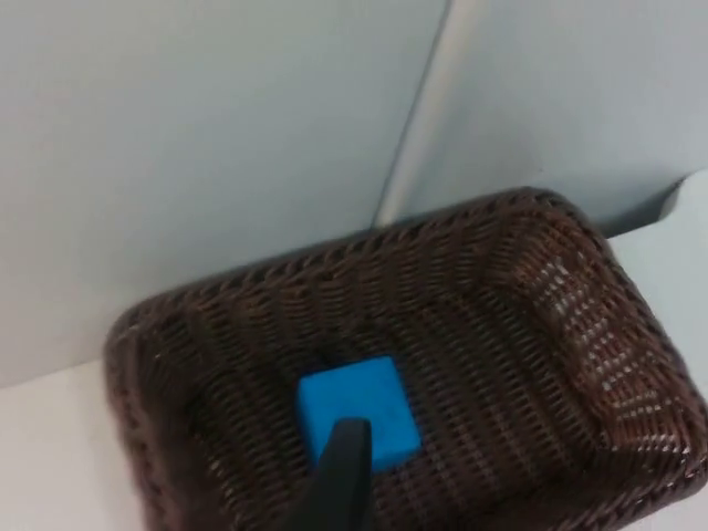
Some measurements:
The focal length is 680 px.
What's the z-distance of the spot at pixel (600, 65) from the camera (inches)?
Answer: 13.4 inches
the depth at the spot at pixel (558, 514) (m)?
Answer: 0.345 metres
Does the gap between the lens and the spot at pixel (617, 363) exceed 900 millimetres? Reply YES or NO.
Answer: NO
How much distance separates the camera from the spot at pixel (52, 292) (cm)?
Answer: 31.3 centimetres
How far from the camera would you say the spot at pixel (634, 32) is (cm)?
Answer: 32.6 centimetres
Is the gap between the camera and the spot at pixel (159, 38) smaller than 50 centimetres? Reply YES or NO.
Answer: YES
